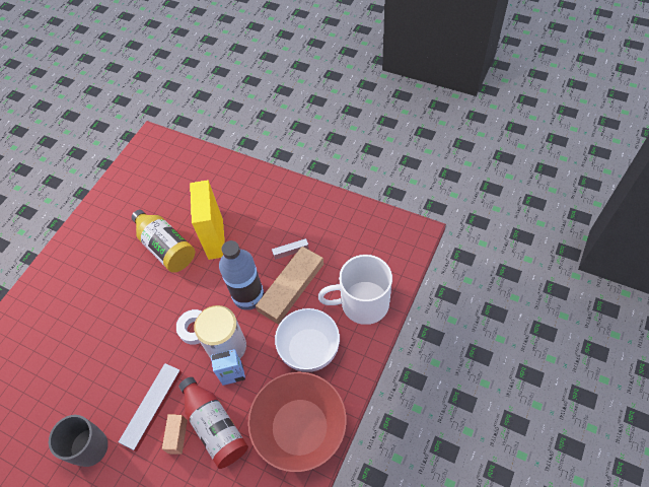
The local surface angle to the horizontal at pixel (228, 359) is 0°.
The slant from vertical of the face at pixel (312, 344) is 90°.
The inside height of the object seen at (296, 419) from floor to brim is 47mm.
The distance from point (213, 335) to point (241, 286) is 106mm.
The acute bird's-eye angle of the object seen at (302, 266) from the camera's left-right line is 56°.
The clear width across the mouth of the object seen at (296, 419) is 159mm.
